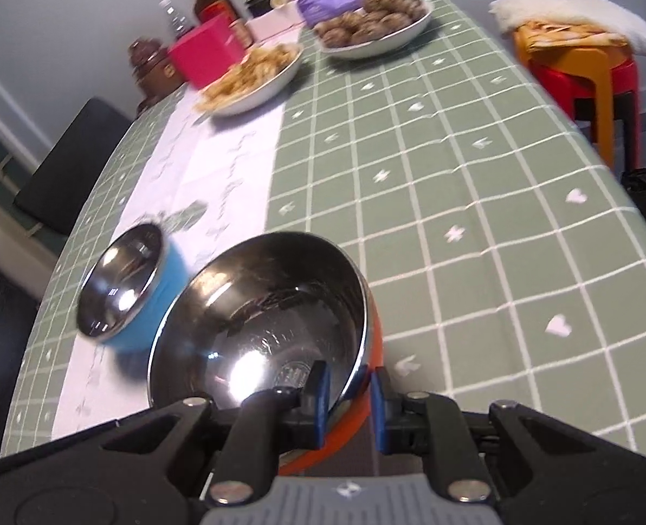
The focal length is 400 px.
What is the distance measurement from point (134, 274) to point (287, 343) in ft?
0.842

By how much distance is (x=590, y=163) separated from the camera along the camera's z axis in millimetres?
264

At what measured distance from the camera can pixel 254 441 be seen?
0.237 ft

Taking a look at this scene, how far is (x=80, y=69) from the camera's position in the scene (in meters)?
0.954

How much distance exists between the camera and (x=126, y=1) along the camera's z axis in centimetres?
82.0

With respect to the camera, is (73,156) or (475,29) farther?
(73,156)

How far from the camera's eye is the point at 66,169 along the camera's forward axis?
77.4 centimetres

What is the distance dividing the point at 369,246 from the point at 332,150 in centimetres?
15.4

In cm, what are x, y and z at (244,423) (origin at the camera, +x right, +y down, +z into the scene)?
(-1.7, 3.4, 8.0)

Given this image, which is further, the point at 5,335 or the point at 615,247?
the point at 5,335

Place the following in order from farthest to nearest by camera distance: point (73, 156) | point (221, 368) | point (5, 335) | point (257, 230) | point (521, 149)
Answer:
point (73, 156)
point (5, 335)
point (257, 230)
point (521, 149)
point (221, 368)

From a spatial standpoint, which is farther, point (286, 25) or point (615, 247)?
point (286, 25)

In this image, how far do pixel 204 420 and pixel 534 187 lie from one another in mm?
290

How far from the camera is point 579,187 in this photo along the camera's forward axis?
260 mm

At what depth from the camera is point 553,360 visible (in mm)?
204

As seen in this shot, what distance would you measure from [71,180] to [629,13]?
51.71 inches

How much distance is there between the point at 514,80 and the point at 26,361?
0.764 m

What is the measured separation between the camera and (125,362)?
0.377 m

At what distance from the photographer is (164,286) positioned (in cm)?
32.2

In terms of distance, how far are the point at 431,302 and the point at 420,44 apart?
0.417 metres

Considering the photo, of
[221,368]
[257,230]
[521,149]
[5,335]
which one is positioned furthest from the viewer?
[5,335]

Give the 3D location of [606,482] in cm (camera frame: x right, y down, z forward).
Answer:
(4.7, 3.7, 4.8)

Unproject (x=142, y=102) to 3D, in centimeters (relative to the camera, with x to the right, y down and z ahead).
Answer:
(-48.2, -42.4, 94.5)
